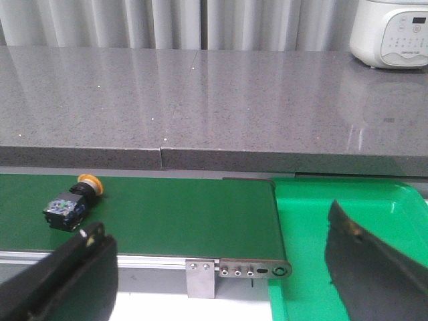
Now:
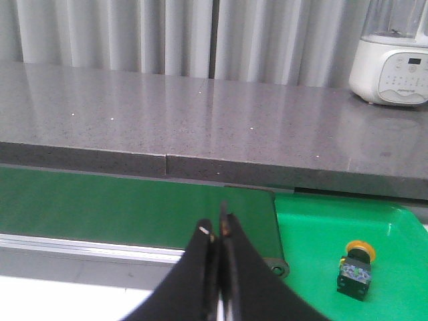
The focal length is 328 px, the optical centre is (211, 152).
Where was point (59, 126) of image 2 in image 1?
[48, 121]
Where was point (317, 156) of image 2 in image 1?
[318, 137]
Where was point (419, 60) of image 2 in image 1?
[424, 19]
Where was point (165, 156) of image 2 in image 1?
[159, 149]
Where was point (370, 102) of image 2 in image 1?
[372, 66]
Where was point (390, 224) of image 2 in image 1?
[394, 202]
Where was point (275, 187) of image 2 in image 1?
[275, 173]
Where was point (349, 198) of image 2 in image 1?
[351, 179]
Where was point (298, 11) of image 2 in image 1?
out of view
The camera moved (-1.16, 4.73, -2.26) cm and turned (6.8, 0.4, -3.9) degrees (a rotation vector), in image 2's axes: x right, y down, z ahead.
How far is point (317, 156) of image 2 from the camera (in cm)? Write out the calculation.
Same point in image 1: (318, 137)
Lens distortion: small
With the camera's turn undone = (318, 137) rotated by (-6.8, -0.4, 3.9) degrees = (315, 183)
Parallax in y = 183 - 156 = 27 px
Pixels from centre = 183 - 152 = 31 px
Depth = (focal length * move down - pixels from centre * move ahead) / parallax = (328 * 4.73 - 31 * (-2.26)) / 27 = (1551.44 - (-70.06)) / 27 = 1621.5 / 27 = 60.1 cm
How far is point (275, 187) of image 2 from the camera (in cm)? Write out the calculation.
Same point in image 1: (275, 173)
Lens distortion: small
With the camera's turn undone = (275, 173) rotated by (-6.8, -0.4, 3.9) degrees = (271, 217)
Parallax in y = 217 - 187 = 30 px
Pixels from centre = 217 - 152 = 65 px
Depth = (focal length * move down - pixels from centre * move ahead) / parallax = (328 * 4.73 - 65 * (-2.26)) / 30 = (1551.44 - (-146.9)) / 30 = 1698.34 / 30 = 56.6 cm
